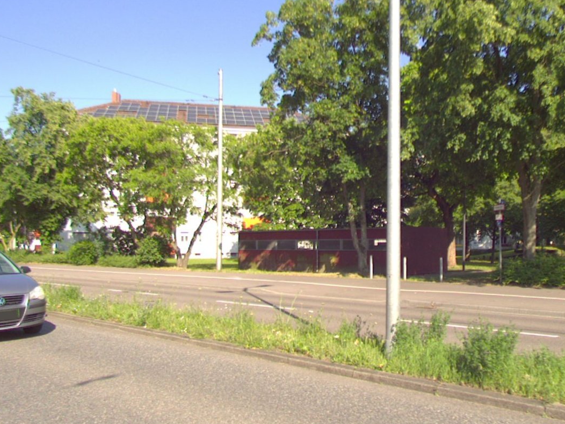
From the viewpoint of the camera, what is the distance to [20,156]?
41132 mm

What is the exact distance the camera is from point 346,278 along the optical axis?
69.3 feet

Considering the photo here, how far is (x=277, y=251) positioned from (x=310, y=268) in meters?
2.67

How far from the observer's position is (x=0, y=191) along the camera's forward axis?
42713 mm

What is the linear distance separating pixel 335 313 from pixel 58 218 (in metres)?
36.2

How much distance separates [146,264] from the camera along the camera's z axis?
1310 inches

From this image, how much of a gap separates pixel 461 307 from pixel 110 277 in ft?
61.7

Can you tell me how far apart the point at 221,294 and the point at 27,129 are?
3253 centimetres

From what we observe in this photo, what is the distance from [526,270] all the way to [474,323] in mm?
8206

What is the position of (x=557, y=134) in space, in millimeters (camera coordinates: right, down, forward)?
(8335, -2287, 15676)

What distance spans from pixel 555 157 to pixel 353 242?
10037mm

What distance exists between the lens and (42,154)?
42.7 m

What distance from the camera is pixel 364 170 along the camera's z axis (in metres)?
22.6

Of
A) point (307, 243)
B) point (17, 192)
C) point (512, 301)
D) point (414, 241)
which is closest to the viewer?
point (512, 301)

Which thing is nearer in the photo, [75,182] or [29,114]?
[75,182]

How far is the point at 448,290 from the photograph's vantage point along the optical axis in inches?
619

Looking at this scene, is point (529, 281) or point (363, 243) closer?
point (529, 281)

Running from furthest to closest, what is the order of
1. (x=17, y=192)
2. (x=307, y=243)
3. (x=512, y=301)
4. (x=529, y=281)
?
(x=17, y=192), (x=307, y=243), (x=529, y=281), (x=512, y=301)

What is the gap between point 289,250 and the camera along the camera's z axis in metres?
28.8

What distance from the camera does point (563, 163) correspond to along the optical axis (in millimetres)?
17282

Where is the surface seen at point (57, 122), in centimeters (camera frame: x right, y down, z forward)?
(-1701, -660, 4289)

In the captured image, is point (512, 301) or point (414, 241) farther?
point (414, 241)

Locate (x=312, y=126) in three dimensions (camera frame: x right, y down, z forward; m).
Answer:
(1.22, -3.21, 20.83)
